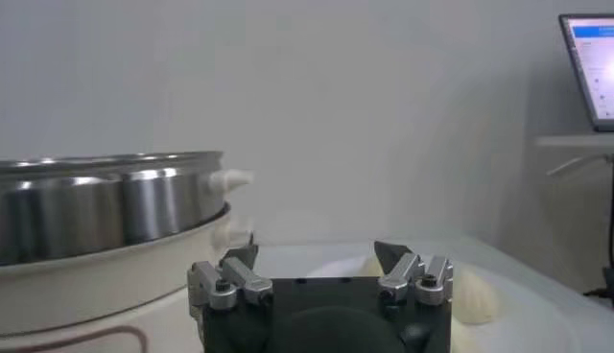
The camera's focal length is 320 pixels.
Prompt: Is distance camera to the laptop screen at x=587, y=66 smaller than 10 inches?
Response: No.

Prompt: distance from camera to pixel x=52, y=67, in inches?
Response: 23.3 inches.

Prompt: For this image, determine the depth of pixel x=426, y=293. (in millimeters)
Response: 148 millimeters.

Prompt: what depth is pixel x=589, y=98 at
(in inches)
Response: 23.4 inches.

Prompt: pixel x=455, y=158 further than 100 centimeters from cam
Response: No.

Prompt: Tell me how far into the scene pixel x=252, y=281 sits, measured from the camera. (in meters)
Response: 0.153 meters.

